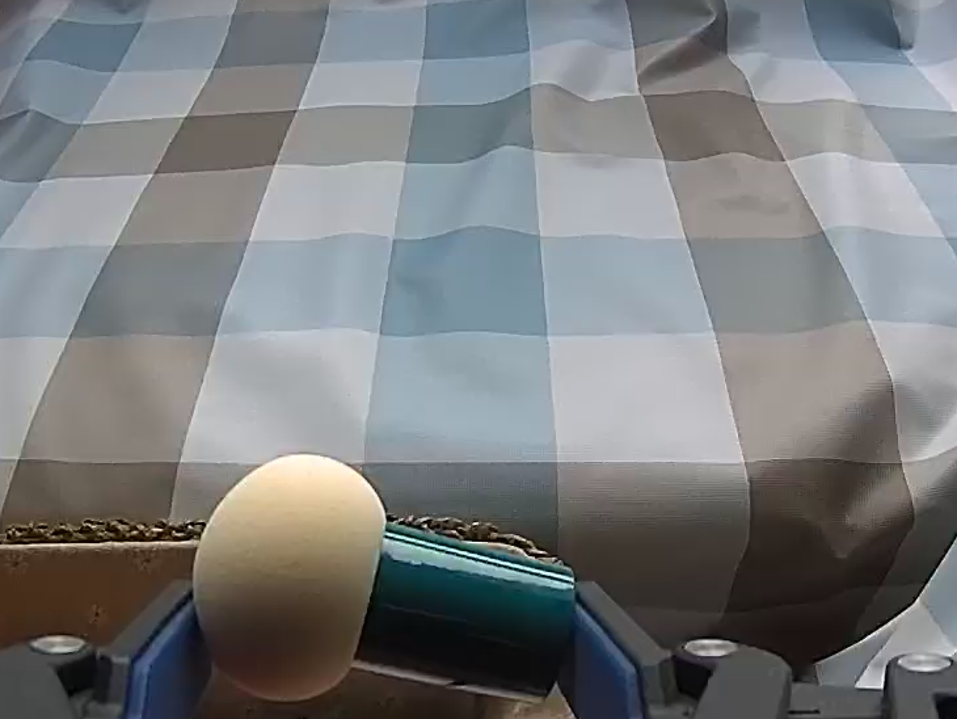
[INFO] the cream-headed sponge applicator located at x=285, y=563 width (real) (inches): 1.0
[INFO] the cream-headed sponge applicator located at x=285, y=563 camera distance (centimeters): 13.4
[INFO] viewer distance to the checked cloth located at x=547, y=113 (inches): 18.6
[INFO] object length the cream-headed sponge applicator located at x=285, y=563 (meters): 0.036
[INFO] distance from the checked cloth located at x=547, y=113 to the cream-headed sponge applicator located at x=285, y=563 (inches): 15.1
